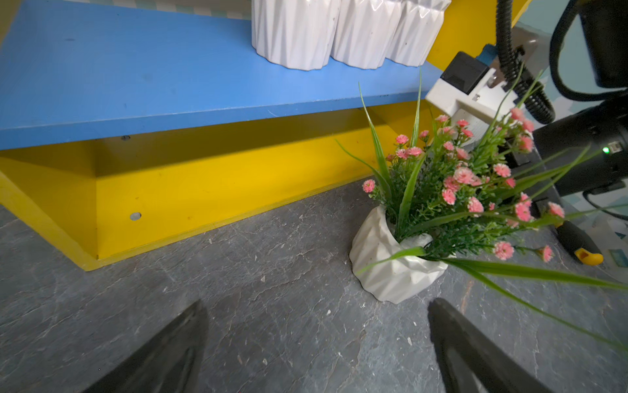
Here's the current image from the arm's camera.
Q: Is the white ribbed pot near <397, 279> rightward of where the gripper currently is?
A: yep
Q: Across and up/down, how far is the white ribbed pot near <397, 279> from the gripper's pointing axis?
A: 78 mm right and 79 mm down
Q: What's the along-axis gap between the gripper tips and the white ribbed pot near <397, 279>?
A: 91 mm
